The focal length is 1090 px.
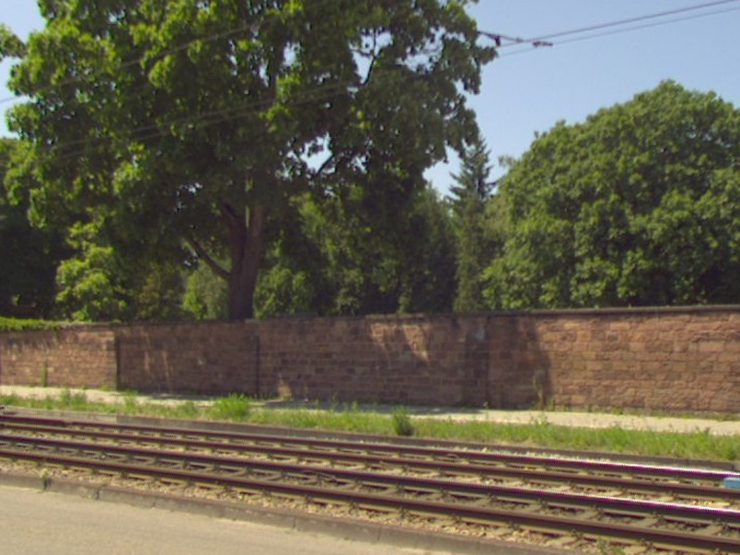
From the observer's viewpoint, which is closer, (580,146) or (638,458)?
(638,458)

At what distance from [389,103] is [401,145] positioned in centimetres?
443

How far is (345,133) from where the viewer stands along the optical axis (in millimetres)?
30187

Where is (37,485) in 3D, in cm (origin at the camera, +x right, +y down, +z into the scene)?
(-377, 230, 1231)

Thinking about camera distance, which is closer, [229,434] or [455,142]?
[229,434]

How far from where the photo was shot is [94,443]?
19128mm

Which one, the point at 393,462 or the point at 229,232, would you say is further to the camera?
the point at 229,232

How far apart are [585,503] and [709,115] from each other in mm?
58524

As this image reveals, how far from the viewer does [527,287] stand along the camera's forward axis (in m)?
65.3

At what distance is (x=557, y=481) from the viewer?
576 inches

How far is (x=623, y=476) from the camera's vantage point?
1412 cm

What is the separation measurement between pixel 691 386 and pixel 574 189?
44.7 meters

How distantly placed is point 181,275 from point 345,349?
539cm

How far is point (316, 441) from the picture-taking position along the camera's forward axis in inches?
738

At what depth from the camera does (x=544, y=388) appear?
22725mm

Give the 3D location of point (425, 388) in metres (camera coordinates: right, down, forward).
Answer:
(1.27, 2.45, 24.79)

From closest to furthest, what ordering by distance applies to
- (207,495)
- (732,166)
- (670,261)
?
1. (207,495)
2. (670,261)
3. (732,166)

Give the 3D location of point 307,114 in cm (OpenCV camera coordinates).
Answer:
(-173, -439, 3043)

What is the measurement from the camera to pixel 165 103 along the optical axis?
25630 mm

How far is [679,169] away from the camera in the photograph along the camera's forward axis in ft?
206

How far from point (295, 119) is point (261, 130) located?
311 cm

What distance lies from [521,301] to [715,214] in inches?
511

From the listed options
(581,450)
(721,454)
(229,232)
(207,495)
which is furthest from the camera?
(229,232)
